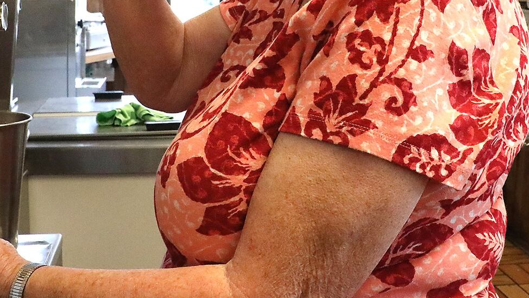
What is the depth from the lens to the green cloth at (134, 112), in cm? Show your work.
Opposite edges: (97, 124), (166, 114)
Actual span across the line of sight ~ 18.3 cm
Apparent span = sqrt((166 - 97)**2 + (124 - 114)**2) = 70 px
Focal length ~ 690 px
Depth = focal length * actual span / apparent span = 690 * 18.3 / 70 = 180.4 cm
